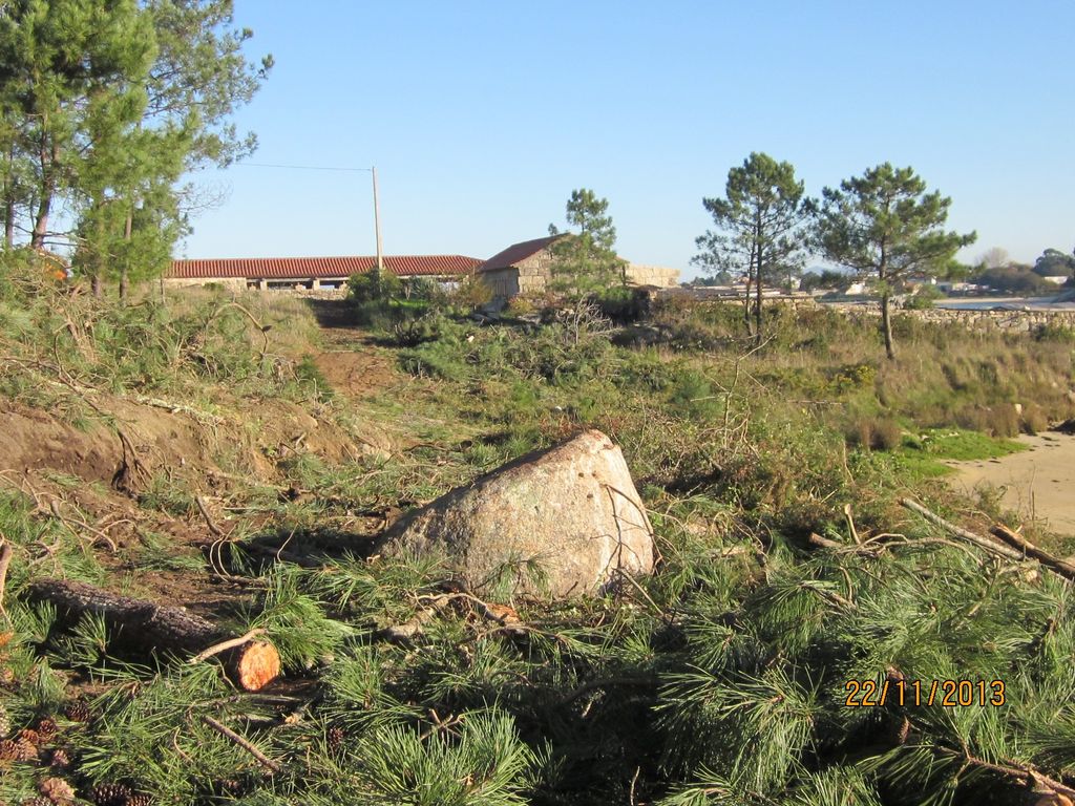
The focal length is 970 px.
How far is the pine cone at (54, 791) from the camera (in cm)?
343.6
